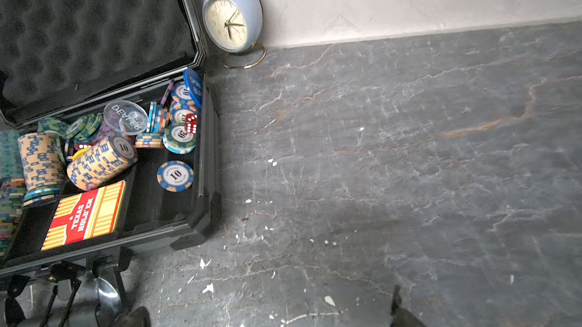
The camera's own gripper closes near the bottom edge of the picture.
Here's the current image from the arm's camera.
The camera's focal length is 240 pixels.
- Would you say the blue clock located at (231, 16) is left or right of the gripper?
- To bring the tool in line with the blue clock located at (231, 16), nudge it left.
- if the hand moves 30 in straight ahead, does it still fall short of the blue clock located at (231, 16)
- No
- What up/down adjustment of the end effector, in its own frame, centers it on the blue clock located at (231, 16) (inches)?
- In end-effector coordinates, the vertical delta from the gripper's pointing axis to the blue clock located at (231, 16) is 5.1 in up.
